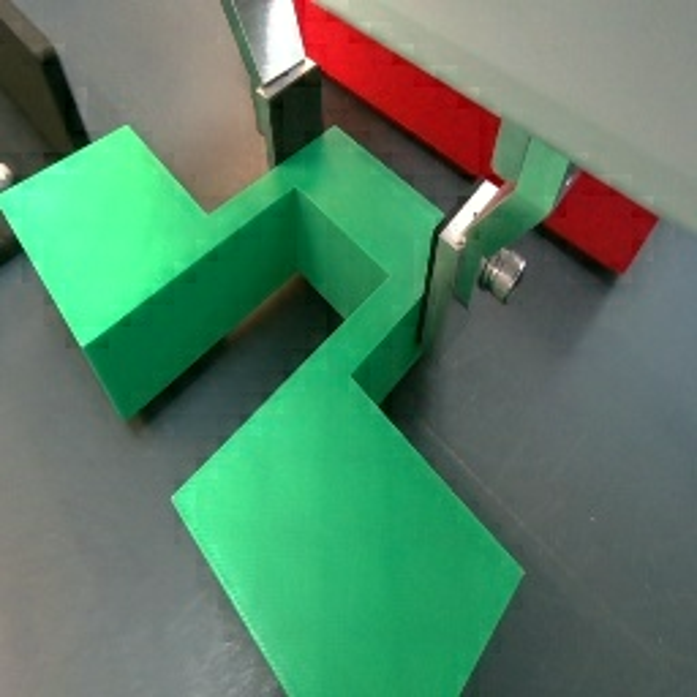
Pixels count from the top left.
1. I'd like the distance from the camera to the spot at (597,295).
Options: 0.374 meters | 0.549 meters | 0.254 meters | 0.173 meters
0.173 meters
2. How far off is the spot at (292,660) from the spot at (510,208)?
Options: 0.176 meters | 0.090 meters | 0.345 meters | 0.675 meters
0.090 meters
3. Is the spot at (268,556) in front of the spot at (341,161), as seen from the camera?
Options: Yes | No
Yes
